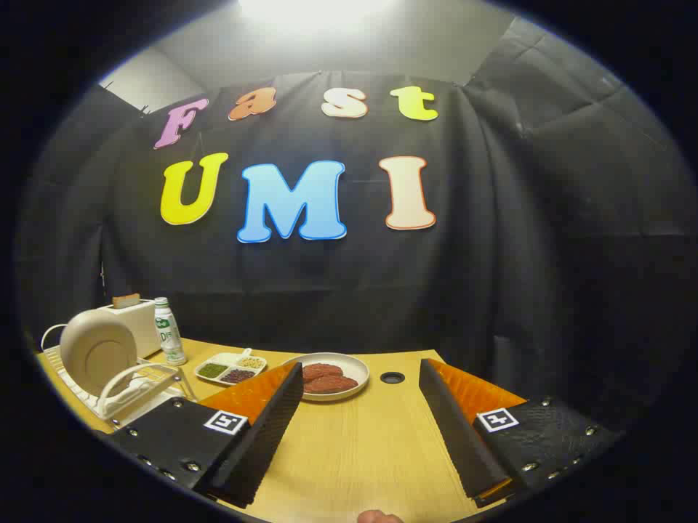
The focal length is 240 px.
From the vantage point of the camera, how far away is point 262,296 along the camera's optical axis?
2.303 ft

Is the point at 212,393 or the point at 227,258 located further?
the point at 227,258

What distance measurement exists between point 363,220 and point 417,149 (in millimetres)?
367

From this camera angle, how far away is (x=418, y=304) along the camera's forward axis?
71.1cm

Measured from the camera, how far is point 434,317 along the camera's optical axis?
27.97 inches

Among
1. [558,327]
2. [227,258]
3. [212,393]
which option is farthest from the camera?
[227,258]

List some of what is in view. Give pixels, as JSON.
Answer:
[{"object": "cream plate", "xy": [96, 352]}, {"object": "dish rack", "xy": [132, 388]}]

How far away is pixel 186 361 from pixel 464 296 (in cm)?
86.0

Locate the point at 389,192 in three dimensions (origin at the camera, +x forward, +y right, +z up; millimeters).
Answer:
(722, 125, 254)

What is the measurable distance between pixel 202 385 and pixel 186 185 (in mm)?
765

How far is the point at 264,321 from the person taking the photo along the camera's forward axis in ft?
2.295

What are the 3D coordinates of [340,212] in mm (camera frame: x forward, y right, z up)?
(717, -27, 173)

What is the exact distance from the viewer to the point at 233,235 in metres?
0.703

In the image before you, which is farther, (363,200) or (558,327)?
(363,200)

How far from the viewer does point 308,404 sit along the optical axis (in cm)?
36.1

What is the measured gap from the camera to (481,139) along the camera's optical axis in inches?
26.93

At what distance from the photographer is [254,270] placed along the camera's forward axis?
0.703m

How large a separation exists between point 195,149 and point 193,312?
0.719 meters
